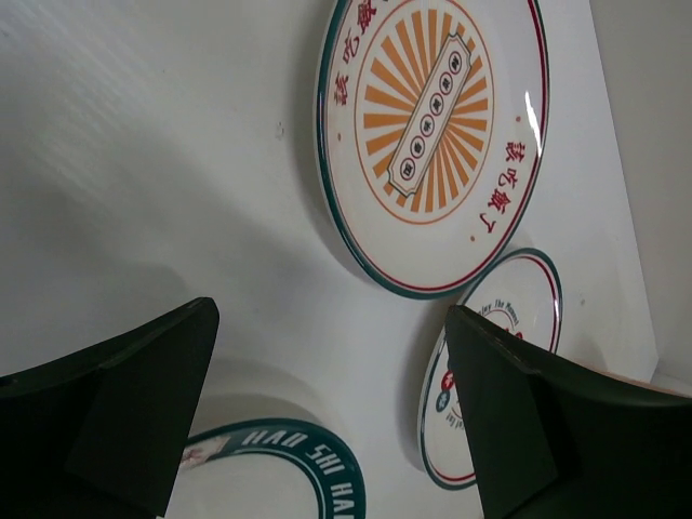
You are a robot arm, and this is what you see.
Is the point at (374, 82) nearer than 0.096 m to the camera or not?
No.
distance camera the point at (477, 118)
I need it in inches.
11.0 in.
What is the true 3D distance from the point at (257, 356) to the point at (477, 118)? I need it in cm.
20.4 cm.
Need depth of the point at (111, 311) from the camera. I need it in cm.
15.8 cm.
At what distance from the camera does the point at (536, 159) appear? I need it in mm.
303 mm.
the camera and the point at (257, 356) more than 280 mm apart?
No.
